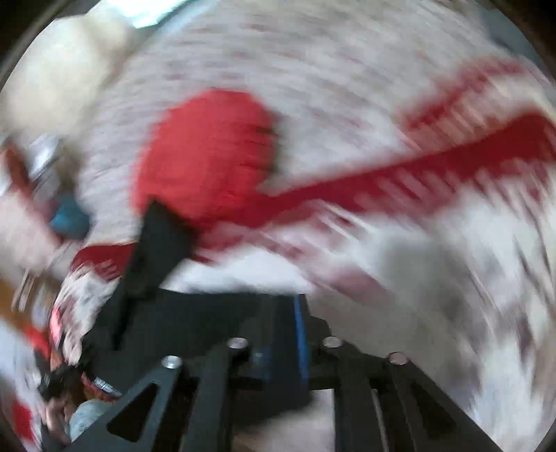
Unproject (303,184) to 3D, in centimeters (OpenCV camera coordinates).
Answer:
(3.2, -8.1, 27.6)

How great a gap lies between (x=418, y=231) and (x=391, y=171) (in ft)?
0.292

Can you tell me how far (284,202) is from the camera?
0.271 m

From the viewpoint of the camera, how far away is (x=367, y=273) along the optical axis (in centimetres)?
16.8

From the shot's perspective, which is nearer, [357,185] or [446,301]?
[446,301]

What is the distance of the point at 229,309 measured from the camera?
207mm

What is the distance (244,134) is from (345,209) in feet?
0.850

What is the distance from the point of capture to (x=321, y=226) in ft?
0.706

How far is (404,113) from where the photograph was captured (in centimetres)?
30.2

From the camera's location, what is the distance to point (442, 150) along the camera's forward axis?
0.635ft

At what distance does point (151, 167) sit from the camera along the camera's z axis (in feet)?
1.265

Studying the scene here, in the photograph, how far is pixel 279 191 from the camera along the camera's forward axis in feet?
0.966

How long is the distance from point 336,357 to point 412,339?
0.320ft

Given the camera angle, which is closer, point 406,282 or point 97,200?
point 406,282

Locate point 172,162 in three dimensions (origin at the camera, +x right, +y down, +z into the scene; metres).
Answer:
(-0.214, -0.165, 0.366)

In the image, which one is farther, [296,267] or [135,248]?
[135,248]

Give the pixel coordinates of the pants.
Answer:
[195,313]

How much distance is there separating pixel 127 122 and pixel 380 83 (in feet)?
2.333
